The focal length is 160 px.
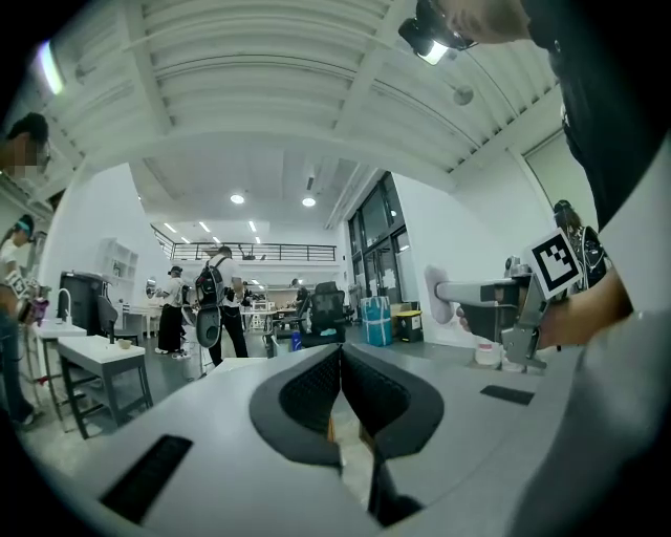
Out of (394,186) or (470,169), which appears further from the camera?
(394,186)

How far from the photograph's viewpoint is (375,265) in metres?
4.618

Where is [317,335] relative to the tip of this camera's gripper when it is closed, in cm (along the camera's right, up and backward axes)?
(-24.7, -76.6, -172.5)

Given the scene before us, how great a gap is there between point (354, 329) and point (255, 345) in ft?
7.969

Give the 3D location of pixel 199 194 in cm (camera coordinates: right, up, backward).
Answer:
(-516.7, 277.3, -455.3)

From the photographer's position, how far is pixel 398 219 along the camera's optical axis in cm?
378.8

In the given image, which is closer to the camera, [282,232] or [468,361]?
[468,361]

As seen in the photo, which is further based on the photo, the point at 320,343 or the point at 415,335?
the point at 415,335

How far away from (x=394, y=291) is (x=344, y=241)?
3.098 meters

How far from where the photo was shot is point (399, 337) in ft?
8.824

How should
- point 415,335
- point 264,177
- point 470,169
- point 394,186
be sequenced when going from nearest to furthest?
point 470,169, point 415,335, point 394,186, point 264,177

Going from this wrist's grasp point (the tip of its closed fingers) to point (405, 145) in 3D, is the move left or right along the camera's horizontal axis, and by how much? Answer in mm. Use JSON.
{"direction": "right", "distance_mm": 793}

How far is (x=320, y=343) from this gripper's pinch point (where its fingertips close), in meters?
1.603

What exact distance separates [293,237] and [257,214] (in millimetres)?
1738

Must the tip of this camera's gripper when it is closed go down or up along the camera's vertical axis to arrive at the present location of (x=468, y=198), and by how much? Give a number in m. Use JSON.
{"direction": "up", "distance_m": 1.053}

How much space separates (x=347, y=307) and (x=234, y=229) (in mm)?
5416

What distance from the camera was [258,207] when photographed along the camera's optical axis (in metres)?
5.806

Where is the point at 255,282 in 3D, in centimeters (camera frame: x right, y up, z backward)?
(-316.8, -57.5, -575.1)

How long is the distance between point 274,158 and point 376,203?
3465mm

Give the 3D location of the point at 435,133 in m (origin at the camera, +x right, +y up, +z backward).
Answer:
(1.119, 1.524, -1.298)

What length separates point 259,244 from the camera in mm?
5893

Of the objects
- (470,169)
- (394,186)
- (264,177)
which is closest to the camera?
(470,169)

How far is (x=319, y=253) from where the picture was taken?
672.5cm

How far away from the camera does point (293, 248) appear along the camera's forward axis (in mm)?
6425

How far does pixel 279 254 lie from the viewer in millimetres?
6107

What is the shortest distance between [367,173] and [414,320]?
412.2 centimetres

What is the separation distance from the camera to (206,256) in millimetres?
5221
